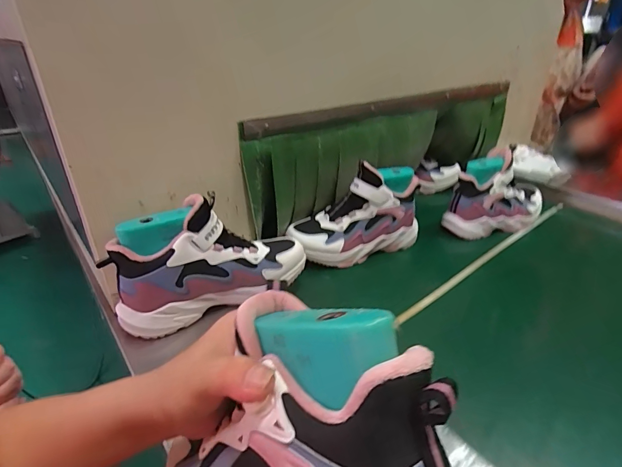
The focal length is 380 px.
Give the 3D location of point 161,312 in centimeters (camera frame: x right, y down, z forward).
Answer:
(-19.6, 10.3, 49.7)

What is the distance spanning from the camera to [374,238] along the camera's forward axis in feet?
2.332

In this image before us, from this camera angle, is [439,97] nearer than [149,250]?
No

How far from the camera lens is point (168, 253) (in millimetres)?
473

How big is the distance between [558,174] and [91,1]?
1104 mm

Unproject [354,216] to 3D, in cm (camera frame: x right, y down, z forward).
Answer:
(7.9, -3.2, 69.5)

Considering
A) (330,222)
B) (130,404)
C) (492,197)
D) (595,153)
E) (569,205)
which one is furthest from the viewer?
(595,153)

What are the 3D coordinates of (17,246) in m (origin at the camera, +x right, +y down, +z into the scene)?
(-1.686, 0.076, 2.173)

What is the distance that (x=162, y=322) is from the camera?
49.7 cm

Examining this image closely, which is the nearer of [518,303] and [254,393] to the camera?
[254,393]

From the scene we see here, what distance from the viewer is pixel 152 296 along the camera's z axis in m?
0.485

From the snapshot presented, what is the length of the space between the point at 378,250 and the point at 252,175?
289 mm

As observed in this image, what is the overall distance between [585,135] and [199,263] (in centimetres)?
128.8

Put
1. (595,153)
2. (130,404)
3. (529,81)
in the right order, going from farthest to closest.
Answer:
1. (595,153)
2. (529,81)
3. (130,404)

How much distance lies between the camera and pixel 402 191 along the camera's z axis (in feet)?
2.350

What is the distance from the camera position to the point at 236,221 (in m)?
0.615

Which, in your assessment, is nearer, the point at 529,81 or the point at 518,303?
the point at 518,303

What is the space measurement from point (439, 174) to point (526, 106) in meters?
0.402

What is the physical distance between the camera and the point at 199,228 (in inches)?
19.20

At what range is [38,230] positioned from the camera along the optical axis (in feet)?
7.216

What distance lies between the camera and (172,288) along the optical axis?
1.606 ft

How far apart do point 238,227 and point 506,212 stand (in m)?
0.569

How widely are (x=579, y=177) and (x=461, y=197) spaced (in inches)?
29.41
